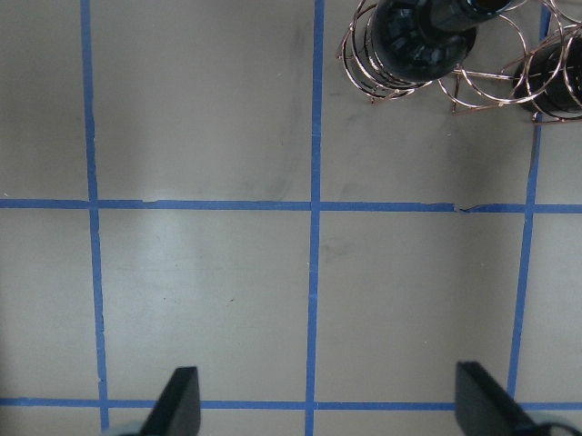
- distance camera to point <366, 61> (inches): 17
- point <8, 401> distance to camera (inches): 20
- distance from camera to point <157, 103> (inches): 18
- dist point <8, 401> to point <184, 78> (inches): 17
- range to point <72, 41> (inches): 17
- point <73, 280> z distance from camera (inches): 19
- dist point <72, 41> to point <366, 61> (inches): 12
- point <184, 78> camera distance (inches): 17
